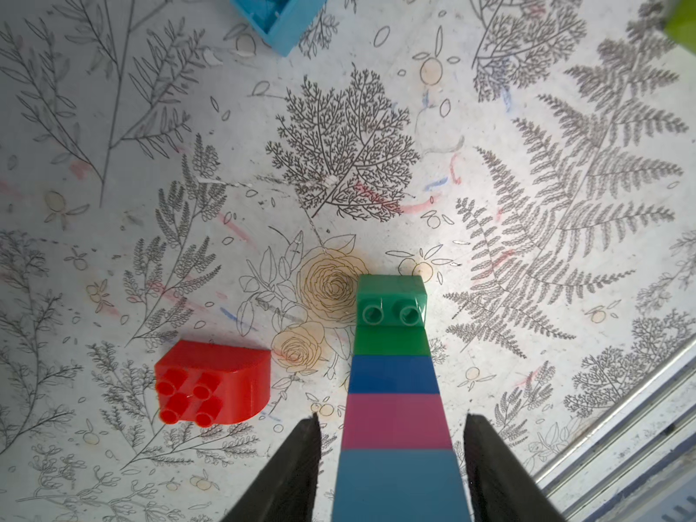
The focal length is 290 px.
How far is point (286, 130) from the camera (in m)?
0.12
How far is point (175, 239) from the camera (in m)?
0.14
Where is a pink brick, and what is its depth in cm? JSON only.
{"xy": [389, 421], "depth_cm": 9.1}
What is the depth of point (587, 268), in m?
0.15
